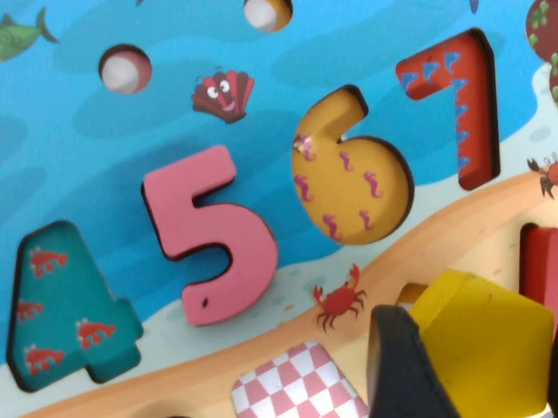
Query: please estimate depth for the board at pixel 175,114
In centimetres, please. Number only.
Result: 12.6
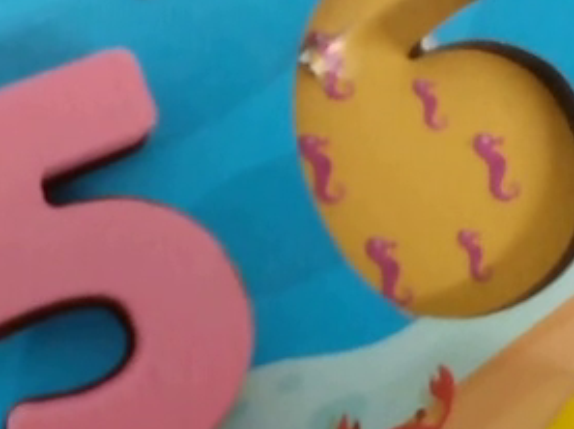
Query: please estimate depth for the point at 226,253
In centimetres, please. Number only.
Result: 11.9
